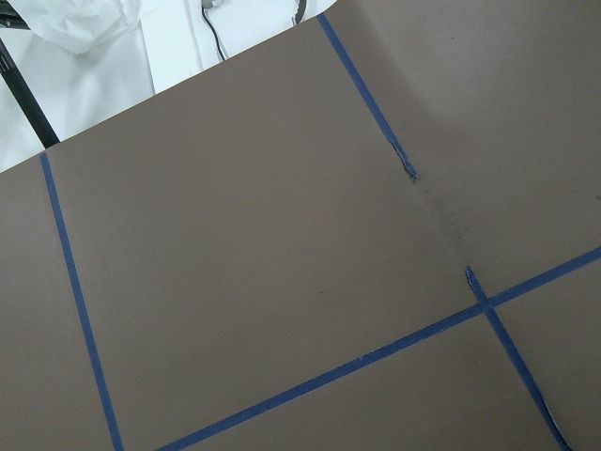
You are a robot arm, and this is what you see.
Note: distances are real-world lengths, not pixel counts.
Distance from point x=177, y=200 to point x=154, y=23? 374 mm
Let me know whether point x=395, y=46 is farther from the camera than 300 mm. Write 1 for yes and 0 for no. 1
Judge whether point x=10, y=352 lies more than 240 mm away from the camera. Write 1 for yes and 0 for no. 1
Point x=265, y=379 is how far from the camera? 449 mm or so.
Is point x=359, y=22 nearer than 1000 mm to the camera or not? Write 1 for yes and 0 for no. 1
